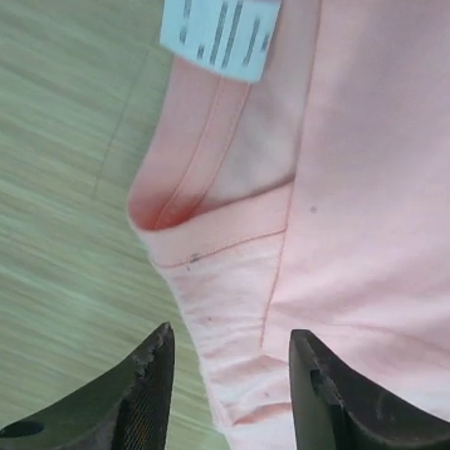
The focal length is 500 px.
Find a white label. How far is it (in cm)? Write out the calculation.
Position in the image: (218, 28)
Endpoints: (164, 10), (269, 43)
Size in the image = sqrt((269 - 164)**2 + (43 - 10)**2) = 110 px
True size ~ 3.4 cm
Distance = focal length * true size / size in the image = 500 * 3.4 / 110 = 15.5 cm
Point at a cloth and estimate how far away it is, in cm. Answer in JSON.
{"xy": [422, 192], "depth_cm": 18.4}
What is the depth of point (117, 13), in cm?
16.3
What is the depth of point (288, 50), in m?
0.160
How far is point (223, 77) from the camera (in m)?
0.170
